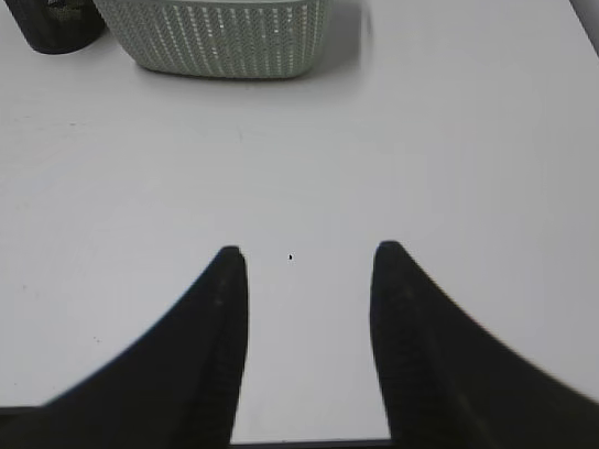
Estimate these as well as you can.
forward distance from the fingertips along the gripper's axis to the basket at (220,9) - 32 cm.
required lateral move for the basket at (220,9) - Left.
